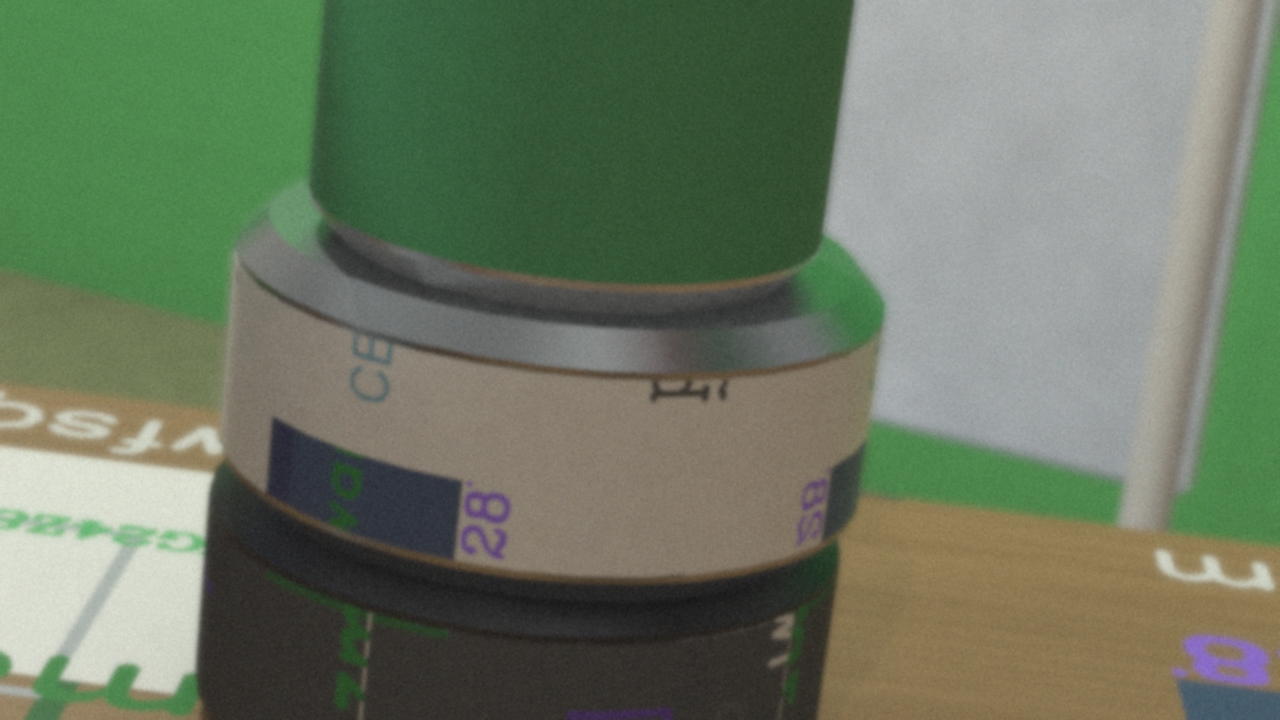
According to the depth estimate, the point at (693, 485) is 14.5 inches from the camera.
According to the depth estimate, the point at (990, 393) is 67.6 inches from the camera.
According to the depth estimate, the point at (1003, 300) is 67.0 inches from the camera.
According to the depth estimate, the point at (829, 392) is 15.0 inches from the camera.
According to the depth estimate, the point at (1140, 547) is 20.4 inches from the camera.
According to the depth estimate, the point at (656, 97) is 14.1 inches from the camera.
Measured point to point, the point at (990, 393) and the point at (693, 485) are 53.6 inches apart.
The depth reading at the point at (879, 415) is 68.9 inches.
